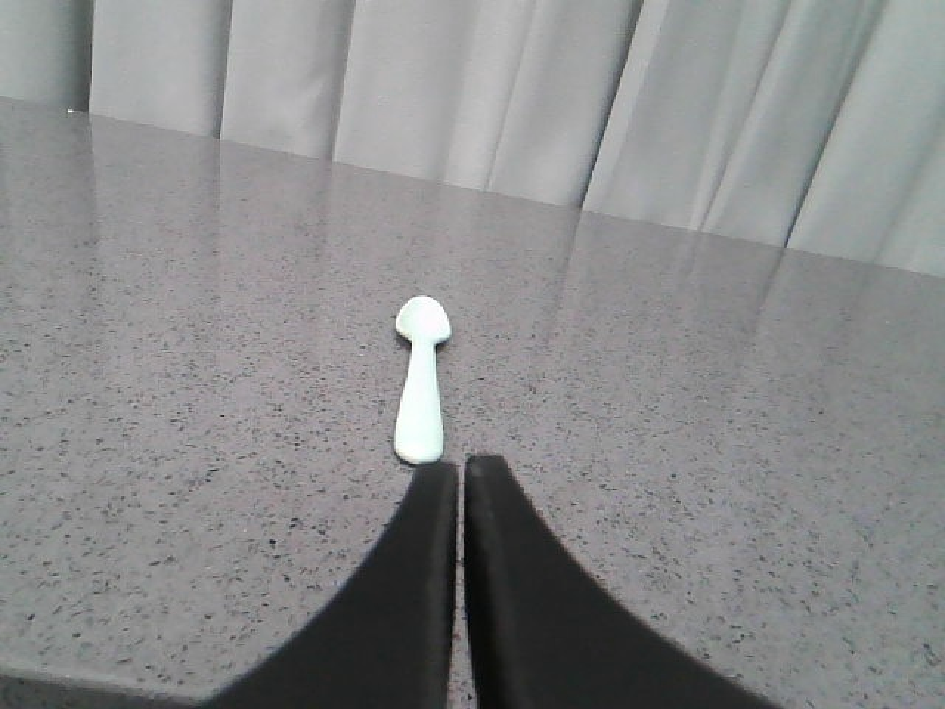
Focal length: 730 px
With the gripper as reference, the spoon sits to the left.
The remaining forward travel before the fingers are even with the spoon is 29 centimetres.
